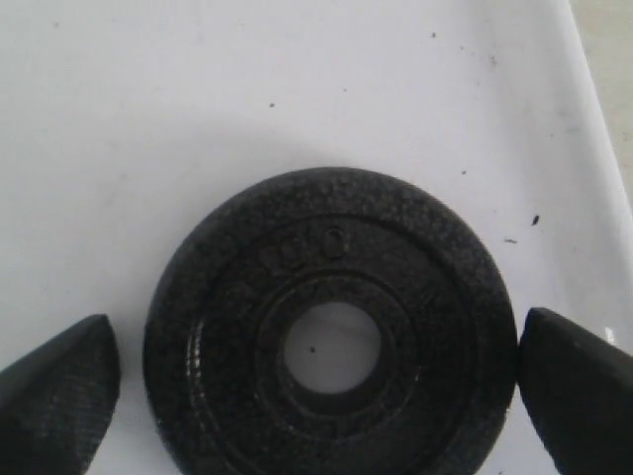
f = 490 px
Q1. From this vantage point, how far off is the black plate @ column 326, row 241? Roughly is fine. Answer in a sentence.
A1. The camera depth at the black plate @ column 326, row 241 is 111 mm.

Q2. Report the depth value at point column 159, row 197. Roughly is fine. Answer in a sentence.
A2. Seen from the camera, point column 159, row 197 lies at a depth of 129 mm.

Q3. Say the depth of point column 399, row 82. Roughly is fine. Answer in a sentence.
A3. The range from the camera to point column 399, row 82 is 135 mm.

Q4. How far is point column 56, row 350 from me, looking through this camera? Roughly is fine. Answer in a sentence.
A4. The range from the camera to point column 56, row 350 is 99 mm.

